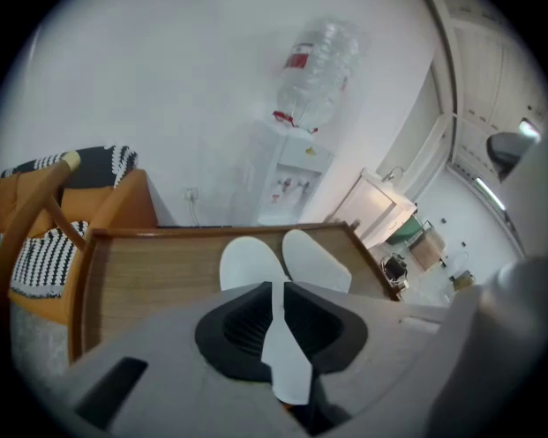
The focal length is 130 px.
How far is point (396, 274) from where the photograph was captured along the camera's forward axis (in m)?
1.250

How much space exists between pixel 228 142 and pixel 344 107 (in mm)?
707

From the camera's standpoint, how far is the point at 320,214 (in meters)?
1.320

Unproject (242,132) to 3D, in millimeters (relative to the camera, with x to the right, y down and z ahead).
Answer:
(-157, -425, 578)

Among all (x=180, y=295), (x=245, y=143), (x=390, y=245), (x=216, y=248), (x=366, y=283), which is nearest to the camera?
(x=180, y=295)

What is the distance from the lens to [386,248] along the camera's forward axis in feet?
5.909

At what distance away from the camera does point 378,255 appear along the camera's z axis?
164.0cm

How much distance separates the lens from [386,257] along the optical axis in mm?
1563

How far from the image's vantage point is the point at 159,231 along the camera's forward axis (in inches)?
7.64

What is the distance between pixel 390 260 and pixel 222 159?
2107mm

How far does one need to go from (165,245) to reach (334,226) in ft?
1.404

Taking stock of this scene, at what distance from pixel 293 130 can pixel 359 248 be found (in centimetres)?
46.2

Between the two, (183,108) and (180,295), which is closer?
(180,295)

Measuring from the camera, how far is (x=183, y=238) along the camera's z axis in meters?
0.216

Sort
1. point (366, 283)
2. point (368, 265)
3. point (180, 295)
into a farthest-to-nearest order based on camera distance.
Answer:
point (368, 265) > point (366, 283) > point (180, 295)

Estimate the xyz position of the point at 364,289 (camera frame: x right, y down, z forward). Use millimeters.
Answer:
(221, 174, 265)

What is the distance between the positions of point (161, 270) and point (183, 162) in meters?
0.621

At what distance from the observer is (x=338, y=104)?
1.900ft

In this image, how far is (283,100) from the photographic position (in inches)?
15.42

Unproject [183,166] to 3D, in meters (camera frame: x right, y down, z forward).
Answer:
(-0.472, -0.273, 0.589)

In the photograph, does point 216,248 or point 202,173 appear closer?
point 216,248

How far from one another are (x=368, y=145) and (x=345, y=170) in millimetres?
293
